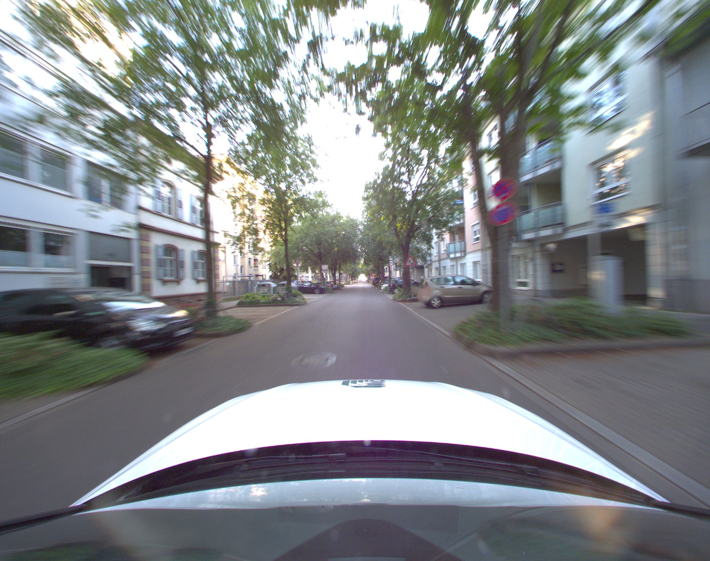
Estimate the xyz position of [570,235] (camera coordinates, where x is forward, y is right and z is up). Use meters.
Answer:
(11.37, 9.03, 1.85)

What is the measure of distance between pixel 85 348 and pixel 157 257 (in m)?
10.9

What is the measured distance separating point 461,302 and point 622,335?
25.7 ft

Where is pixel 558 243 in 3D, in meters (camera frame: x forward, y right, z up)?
(13.50, 10.09, 1.77)

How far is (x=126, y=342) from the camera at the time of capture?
18.5ft

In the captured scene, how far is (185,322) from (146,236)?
984cm

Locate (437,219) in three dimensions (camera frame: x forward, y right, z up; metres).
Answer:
(17.87, 5.23, 3.97)

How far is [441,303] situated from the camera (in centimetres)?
1300

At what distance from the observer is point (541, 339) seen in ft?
16.9

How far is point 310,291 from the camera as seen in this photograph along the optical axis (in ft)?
107

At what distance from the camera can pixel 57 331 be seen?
469 centimetres

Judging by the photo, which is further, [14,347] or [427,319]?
[427,319]

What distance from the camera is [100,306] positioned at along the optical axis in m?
5.81

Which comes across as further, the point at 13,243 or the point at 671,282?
the point at 13,243

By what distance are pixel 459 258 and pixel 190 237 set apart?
21469 mm

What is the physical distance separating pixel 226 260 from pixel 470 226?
106ft

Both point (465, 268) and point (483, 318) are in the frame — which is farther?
point (465, 268)

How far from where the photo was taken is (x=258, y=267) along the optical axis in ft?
161

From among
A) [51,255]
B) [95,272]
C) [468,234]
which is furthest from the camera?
[468,234]

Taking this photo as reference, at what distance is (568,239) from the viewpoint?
13.5 meters

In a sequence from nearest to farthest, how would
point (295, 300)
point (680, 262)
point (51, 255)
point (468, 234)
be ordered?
point (680, 262) < point (51, 255) < point (295, 300) < point (468, 234)

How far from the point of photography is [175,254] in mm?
15624

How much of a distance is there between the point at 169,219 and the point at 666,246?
69.9 feet
